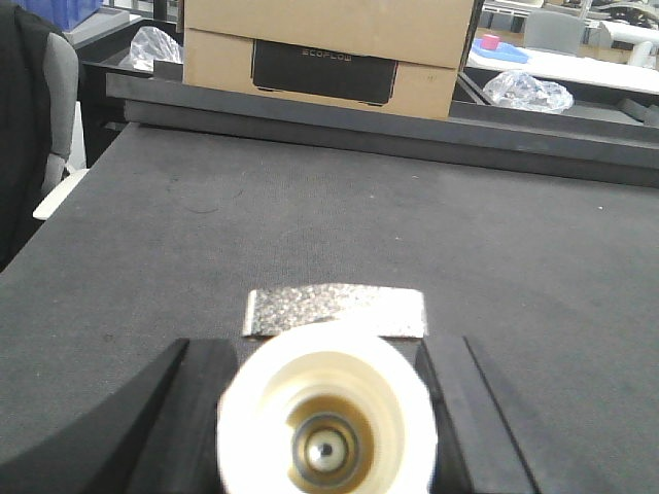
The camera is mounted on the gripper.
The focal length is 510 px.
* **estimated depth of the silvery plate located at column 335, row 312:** 0.130 metres
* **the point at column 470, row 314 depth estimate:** 0.579 metres
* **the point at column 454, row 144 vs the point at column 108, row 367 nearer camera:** the point at column 108, row 367
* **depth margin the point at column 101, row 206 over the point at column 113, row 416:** 0.578 metres
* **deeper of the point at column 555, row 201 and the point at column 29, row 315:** the point at column 555, row 201
